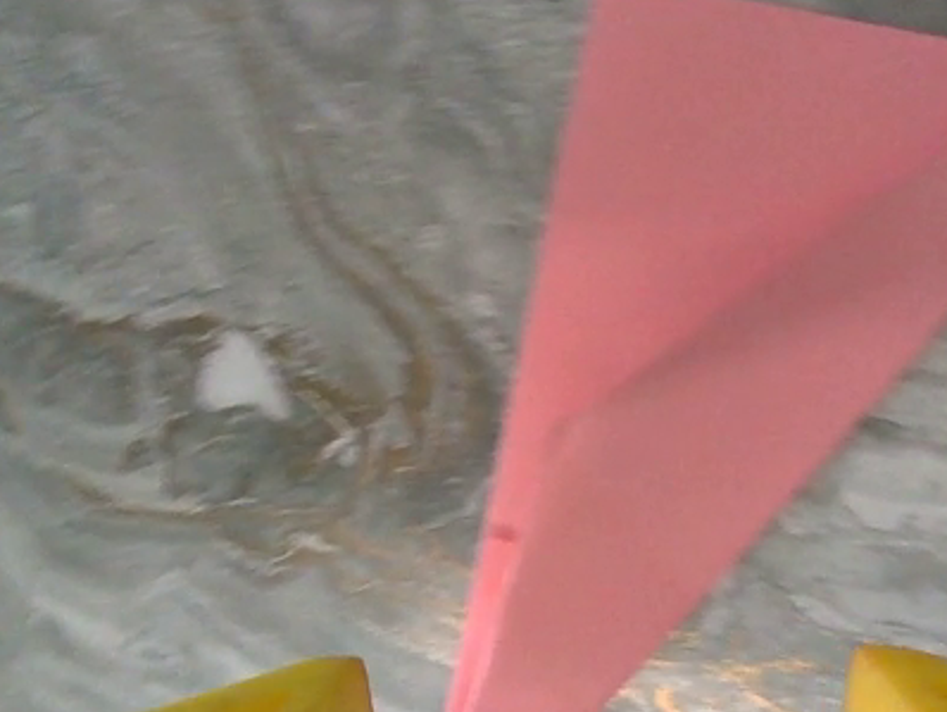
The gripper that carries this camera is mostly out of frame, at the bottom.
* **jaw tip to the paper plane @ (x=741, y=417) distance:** 8 cm
